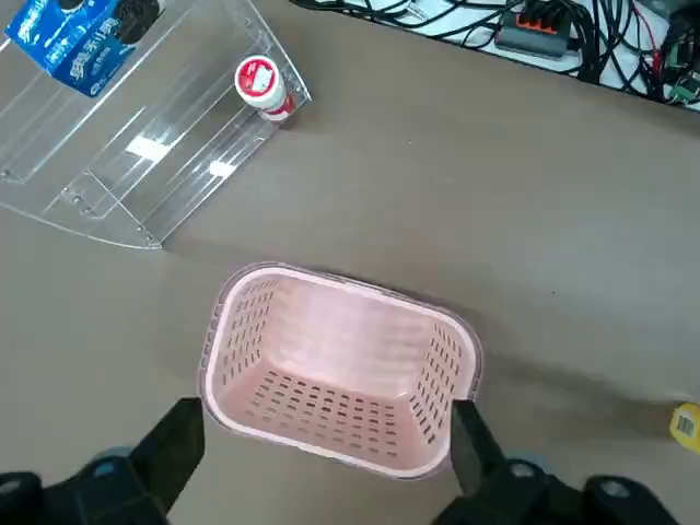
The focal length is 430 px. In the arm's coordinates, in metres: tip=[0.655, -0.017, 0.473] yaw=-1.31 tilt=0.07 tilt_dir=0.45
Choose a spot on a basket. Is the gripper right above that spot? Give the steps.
Basket: pixel (254, 296)
Where the gripper would land: (356, 283)
Gap right in the image: about -0.126 m
Gap up in the image: about -0.008 m
Image right, in the arm's axes = (cos(yaw), sin(yaw)) = (cos(-1.31), sin(-1.31)) = (0.258, -0.966)
Image up, in the arm's axes = (-sin(yaw), cos(yaw)) = (0.966, 0.258)
Move = gap right * image right + gap up * image up = -0.126 * (0.258, -0.966) + (-0.008) * (0.966, 0.258) = (-0.040, 0.120) m
Goal = tip + move = (0.655, -0.017) + (-0.040, 0.120) = (0.615, 0.103) m
Distance to move = sqrt((-0.040)^2 + 0.120^2) = 0.126 m
Lined up (within 0.02 m)? 0.126 >= 0.02, so no
